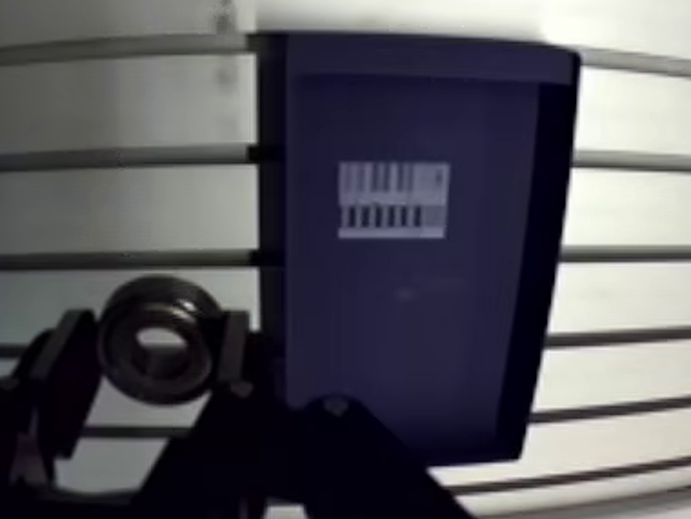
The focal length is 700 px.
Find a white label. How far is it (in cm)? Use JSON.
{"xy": [393, 192], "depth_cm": 31.1}
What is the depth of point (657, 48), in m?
0.293
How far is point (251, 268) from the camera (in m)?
0.331
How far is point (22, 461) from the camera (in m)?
0.114
